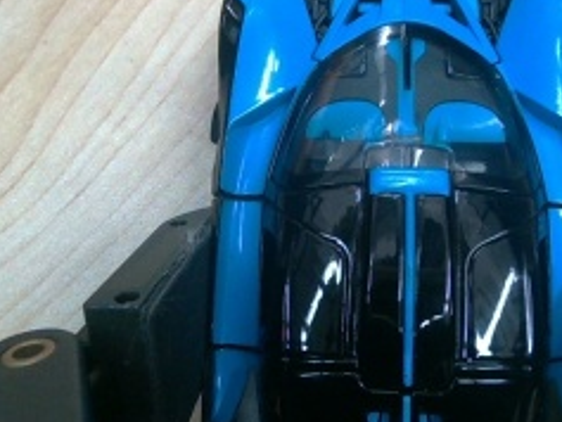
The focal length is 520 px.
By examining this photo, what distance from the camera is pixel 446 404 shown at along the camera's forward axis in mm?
67

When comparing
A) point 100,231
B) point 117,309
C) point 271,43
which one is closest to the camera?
point 117,309

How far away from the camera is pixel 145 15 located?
125 mm

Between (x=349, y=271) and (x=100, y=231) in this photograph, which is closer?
(x=349, y=271)

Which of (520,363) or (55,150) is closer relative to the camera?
(520,363)

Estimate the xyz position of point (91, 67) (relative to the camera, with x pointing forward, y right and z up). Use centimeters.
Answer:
(12.4, -4.2, 3.2)

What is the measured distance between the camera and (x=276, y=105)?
0.275 ft

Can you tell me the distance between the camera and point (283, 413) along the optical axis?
0.07m

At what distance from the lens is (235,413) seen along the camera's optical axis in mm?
75

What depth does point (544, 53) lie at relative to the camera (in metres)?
0.08

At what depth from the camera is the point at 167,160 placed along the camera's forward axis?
117mm

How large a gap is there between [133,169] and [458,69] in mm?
72

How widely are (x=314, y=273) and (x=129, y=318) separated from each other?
0.03 meters

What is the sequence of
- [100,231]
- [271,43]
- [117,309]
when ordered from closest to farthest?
[117,309]
[271,43]
[100,231]

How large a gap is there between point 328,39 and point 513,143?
34 mm

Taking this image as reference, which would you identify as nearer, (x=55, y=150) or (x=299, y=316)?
(x=299, y=316)

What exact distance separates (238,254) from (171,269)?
1.1cm

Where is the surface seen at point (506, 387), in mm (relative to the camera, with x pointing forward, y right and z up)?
(67, 31, -24)

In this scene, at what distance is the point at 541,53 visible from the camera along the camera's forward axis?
7.8cm

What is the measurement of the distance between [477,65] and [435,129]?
1.3 cm

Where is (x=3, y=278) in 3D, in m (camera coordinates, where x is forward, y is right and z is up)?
(0.117, -0.058, -0.015)

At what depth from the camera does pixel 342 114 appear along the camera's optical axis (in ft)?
0.26
